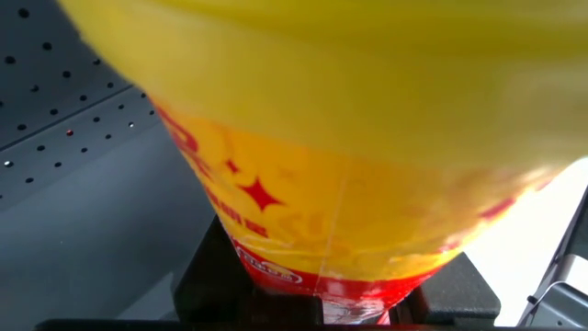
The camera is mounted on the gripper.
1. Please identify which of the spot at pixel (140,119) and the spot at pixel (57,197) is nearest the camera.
spot at pixel (57,197)
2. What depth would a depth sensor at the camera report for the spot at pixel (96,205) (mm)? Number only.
270
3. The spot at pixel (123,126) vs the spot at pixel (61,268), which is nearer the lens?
spot at pixel (61,268)
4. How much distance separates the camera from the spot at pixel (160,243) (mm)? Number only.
256
